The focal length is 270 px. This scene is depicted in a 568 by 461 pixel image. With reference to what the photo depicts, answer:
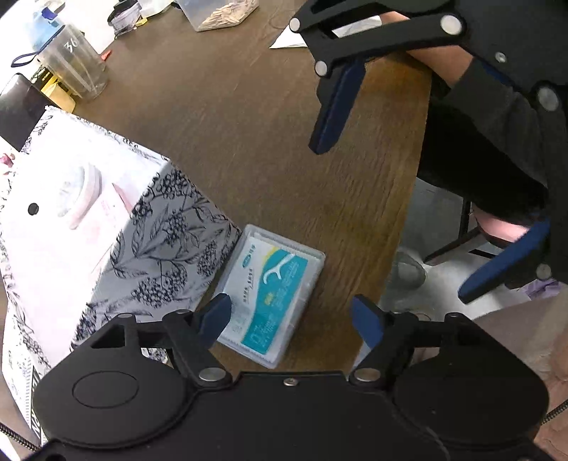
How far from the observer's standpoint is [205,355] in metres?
0.07

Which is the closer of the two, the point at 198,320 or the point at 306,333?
the point at 198,320

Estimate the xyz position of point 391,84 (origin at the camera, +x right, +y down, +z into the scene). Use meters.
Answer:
(0.107, -0.156, 0.216)

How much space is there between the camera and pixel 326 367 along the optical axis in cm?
16.3

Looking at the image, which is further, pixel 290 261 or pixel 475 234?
pixel 475 234

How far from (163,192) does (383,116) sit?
7.75 inches

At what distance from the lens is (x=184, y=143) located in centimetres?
24.0

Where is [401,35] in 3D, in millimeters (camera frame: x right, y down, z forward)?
(38, -67, 60)

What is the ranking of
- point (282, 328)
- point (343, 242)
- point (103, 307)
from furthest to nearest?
point (343, 242) > point (282, 328) > point (103, 307)

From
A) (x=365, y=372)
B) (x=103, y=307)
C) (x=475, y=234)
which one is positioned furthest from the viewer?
(x=475, y=234)

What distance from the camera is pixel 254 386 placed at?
0.182 ft

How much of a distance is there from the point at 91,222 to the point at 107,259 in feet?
0.56

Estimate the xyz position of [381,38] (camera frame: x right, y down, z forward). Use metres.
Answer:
(0.033, -0.068, 0.065)

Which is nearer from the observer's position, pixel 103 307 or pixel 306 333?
pixel 103 307

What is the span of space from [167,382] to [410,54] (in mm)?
331

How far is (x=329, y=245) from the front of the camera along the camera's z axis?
0.611 feet

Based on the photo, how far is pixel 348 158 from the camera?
0.663 ft

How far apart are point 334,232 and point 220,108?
0.580 ft

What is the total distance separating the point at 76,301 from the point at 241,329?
0.19 meters

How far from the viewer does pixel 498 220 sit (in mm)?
334

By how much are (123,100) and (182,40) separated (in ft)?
0.48

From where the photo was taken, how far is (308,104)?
225mm

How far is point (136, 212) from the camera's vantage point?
0.10 meters
